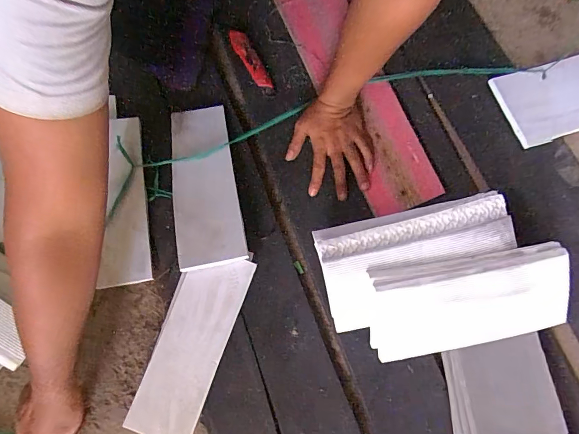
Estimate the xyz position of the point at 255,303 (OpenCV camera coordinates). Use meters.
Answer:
(-0.057, 0.141, 0.610)

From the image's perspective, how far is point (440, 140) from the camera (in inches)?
28.06

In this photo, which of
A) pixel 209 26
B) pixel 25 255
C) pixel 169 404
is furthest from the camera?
pixel 209 26

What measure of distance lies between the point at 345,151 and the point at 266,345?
1.134 ft

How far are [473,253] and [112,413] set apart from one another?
1.925 ft

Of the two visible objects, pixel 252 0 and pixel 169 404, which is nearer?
pixel 169 404

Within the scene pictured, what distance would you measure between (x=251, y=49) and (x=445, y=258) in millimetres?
493

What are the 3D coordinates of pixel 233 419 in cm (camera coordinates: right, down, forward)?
(-8.5, 30.6, 56.4)

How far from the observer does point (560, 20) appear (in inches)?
30.60

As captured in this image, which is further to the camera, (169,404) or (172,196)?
(172,196)

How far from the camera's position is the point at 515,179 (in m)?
0.692

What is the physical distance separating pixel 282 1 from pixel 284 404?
696mm

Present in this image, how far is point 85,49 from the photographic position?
0.263 metres

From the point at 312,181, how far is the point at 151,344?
0.371 metres

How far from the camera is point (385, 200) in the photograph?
2.175 ft

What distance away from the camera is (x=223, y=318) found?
1.892 ft

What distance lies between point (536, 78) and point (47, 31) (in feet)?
2.587

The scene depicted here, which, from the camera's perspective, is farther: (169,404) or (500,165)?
(500,165)

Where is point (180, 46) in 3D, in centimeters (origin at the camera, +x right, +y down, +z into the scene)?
(-19.8, -30.7, 66.8)

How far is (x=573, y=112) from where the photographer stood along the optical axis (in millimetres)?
732

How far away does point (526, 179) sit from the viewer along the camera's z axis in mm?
706

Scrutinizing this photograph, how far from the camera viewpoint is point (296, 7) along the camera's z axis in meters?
0.703

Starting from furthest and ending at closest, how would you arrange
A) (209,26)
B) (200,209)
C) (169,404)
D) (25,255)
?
(209,26)
(200,209)
(169,404)
(25,255)
